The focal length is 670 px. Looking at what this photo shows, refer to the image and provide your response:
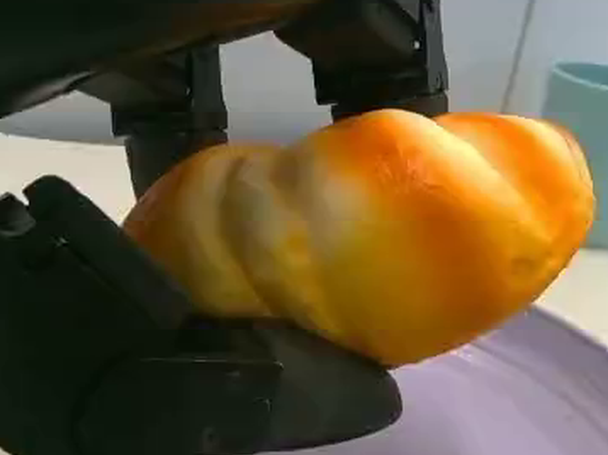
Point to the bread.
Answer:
(376, 224)

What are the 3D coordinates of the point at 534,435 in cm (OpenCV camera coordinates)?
(8.1, 7.4, 23.8)

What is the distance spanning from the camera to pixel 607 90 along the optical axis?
342 mm

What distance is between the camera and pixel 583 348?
259 millimetres

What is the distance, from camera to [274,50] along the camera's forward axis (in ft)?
1.47

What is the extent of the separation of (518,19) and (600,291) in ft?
0.70

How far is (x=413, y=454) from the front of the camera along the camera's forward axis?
0.23 meters

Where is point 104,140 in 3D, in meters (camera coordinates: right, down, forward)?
(-0.135, -0.060, 0.459)

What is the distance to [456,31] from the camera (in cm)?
45.5

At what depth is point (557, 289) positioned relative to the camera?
0.34 metres

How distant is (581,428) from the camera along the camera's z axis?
0.24 meters

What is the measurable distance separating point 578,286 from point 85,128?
1.066 feet

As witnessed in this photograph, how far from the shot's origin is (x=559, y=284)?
34.2 cm

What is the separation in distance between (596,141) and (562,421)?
176mm
